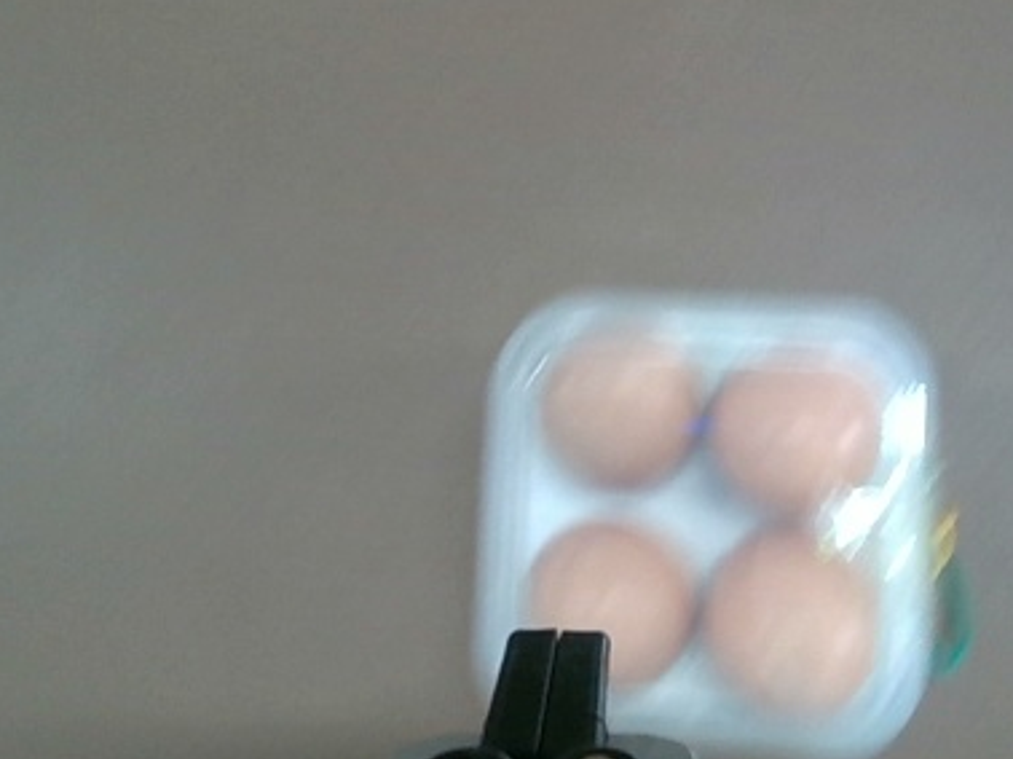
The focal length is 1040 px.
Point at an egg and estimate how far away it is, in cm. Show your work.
Position in the image: (612, 580)
Edges: (548, 544), (682, 646)
Apparent size = sqrt((682 - 548)^2 + (646 - 544)^2) = 168 px
Real size ≈ 3.8 cm
Distance from the camera = focal length * real size / apparent size = 1040 * 3.8 / 168 = 23.5 cm
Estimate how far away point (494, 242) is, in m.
0.301
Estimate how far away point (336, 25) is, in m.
0.322
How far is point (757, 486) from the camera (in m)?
0.233
